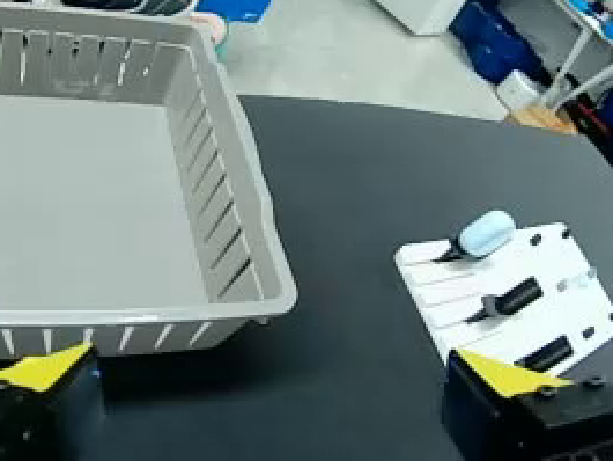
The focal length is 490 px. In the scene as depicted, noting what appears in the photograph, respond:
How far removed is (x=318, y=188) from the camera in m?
0.416

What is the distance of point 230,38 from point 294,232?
5.729ft

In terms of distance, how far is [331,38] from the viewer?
7.510 ft

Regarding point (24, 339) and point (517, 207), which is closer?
point (24, 339)

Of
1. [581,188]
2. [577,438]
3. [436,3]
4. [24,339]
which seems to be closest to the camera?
[577,438]

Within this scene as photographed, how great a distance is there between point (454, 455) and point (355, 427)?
3.27 inches

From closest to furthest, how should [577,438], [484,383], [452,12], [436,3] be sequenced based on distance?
[577,438] → [484,383] → [436,3] → [452,12]

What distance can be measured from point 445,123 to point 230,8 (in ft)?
3.271

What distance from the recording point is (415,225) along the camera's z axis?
443mm

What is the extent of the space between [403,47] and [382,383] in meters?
2.596

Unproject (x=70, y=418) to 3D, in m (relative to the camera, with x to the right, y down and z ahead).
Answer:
(-0.047, 0.040, 0.086)

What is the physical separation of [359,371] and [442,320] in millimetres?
92

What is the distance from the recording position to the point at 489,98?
269.5 centimetres

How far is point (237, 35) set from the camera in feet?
6.347

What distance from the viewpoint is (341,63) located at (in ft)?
7.085

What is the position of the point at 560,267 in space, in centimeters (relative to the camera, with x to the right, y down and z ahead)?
(28.7, 4.8, 49.9)

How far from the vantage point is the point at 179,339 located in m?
0.250

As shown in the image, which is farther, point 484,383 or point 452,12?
point 452,12

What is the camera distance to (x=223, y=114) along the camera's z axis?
0.307m

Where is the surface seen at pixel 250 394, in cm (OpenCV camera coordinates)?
(-3.2, 10.0, 28.2)

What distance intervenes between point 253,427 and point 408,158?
332 mm

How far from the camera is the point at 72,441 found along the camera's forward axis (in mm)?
86

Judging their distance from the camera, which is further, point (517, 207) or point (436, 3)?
point (436, 3)
